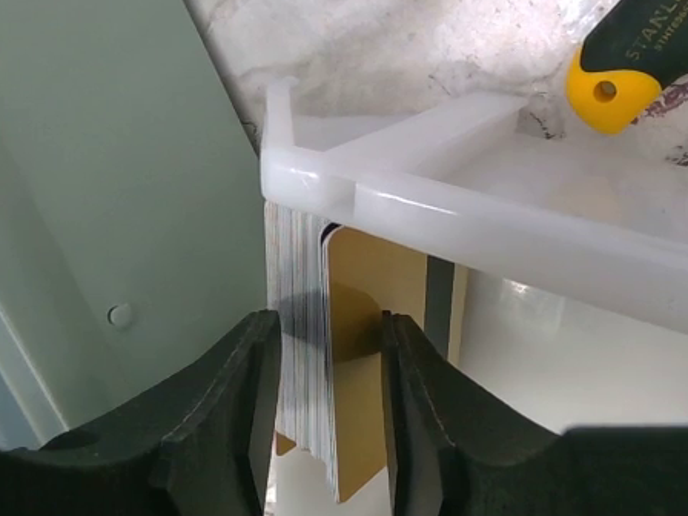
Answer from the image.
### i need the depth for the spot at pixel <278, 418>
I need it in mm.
It's about 178 millimetres away.

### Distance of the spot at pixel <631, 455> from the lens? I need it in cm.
Its depth is about 3.2 centimetres.

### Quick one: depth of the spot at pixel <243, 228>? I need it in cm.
About 19.0 centimetres from the camera.

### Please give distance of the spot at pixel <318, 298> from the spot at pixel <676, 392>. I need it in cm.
10.3 centimetres

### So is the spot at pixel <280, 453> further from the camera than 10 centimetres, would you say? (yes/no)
yes

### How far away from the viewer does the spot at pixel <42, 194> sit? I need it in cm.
I'd say 13.6 centimetres.

